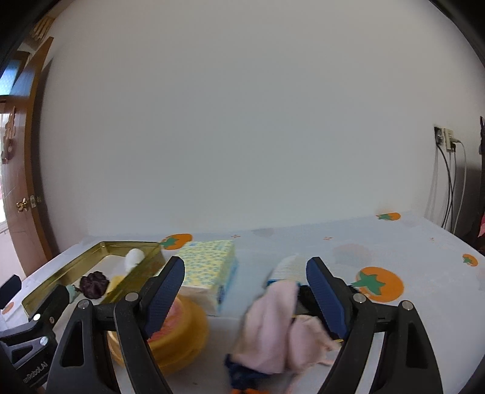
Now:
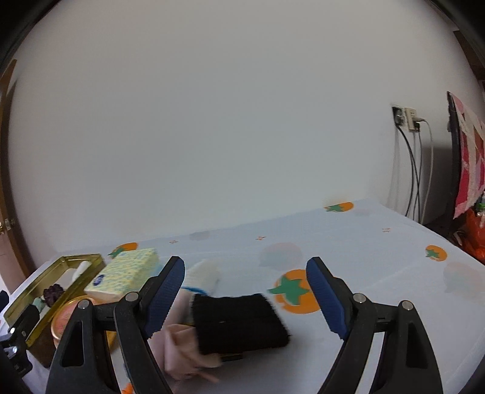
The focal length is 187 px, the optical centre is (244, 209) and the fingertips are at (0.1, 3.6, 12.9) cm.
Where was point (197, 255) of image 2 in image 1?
[266, 250]
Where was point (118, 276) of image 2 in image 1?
[201, 268]
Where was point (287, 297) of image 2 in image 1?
[369, 289]
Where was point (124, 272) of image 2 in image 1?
[206, 263]
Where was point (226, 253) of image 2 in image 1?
[299, 250]
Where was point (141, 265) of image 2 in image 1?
[224, 257]
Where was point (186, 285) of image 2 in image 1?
[284, 278]
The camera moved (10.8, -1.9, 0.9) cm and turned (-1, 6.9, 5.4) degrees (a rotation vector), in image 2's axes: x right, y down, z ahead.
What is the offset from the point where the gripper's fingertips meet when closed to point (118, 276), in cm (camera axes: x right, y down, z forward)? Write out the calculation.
Same point in image 1: (201, 268)
Lens distortion: too large to triangulate
Depth ≈ 21.5 cm
Right of the camera ≈ -18.3 cm
Down from the camera ≈ 9.8 cm
From the fingertips = (right, down, depth) − fingertips = (-18.3, 9.8, 21.5) − (0.1, 3.6, 12.9) = (-18.4, 6.2, 8.6) cm
Between the fingers? no
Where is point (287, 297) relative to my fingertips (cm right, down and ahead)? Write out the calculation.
Same point in image 1: (369, 289)
Lens distortion: too large to triangulate
Depth ≈ 21.8 cm
Right of the camera ≈ 5.6 cm
Down from the camera ≈ 11.4 cm
From the fingertips = (right, down, depth) − fingertips = (5.6, 11.4, 21.8) − (0.1, 3.6, 12.9) = (5.5, 7.8, 8.9) cm
Between the fingers? no
